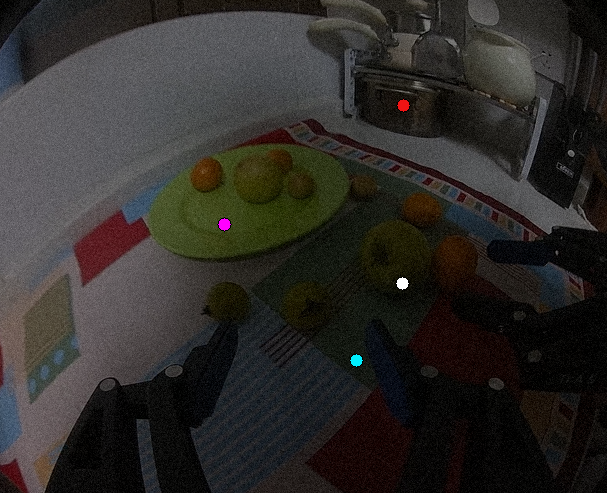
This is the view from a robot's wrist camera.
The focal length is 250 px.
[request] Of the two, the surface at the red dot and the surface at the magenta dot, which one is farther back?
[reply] The surface at the red dot.
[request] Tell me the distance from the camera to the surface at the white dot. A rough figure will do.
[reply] 6 inches.
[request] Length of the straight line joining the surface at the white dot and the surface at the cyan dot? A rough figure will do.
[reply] 2 inches.
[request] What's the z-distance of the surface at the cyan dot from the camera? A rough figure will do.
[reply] 5 inches.
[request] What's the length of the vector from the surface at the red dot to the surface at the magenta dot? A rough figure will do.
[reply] 15 inches.
